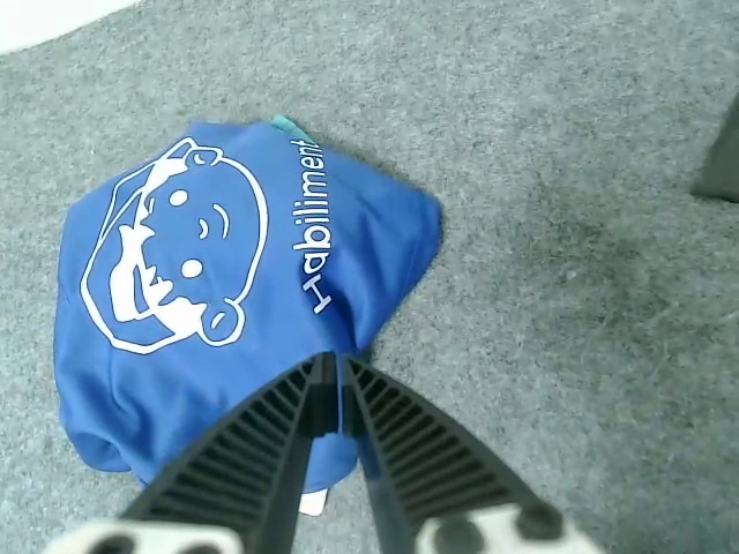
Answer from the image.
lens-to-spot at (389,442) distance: 9.8 cm
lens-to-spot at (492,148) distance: 33.2 cm
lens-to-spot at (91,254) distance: 32.5 cm
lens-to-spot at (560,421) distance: 28.6 cm
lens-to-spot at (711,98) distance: 30.3 cm
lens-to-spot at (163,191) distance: 30.8 cm
